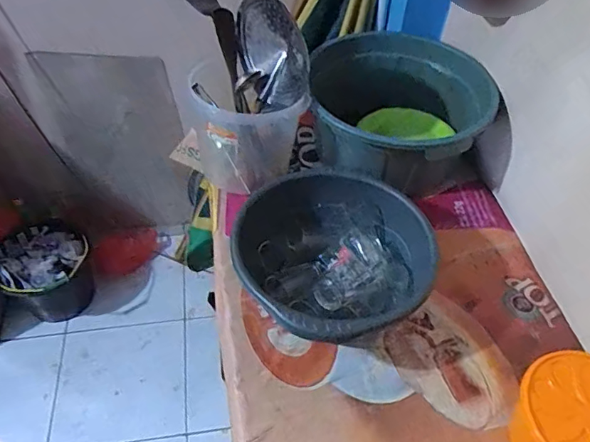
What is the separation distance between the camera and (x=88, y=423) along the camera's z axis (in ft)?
4.979

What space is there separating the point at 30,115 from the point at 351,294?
4.176ft

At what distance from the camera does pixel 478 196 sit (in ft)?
3.819

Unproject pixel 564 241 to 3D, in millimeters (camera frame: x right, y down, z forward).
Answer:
(490, 38, 911)

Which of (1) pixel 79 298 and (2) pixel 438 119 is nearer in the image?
(2) pixel 438 119

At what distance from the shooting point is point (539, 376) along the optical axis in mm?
747

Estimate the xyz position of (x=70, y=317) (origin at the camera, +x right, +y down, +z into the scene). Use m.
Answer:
(-0.763, 0.331, 1.709)

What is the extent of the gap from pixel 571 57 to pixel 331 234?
538mm

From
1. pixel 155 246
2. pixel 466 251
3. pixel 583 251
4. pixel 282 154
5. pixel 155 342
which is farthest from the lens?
pixel 155 246

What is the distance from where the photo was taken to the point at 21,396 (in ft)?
5.209

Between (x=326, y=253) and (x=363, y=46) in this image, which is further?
(x=363, y=46)

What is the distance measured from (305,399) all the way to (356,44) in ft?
2.817

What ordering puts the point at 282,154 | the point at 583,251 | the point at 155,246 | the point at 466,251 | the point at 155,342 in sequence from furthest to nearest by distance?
the point at 155,246, the point at 155,342, the point at 282,154, the point at 466,251, the point at 583,251

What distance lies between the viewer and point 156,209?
1.943 metres

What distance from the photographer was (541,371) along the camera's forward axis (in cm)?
75.1

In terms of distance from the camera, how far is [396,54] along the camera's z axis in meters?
1.243

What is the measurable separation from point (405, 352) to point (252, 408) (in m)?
0.284

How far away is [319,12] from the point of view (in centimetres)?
139.6

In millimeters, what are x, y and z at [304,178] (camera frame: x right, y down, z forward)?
(18, -83, 964)

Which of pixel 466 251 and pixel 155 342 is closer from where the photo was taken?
pixel 466 251

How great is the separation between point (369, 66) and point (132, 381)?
47.03 inches

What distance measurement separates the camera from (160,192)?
188.5 centimetres

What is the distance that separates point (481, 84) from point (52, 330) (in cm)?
150.9
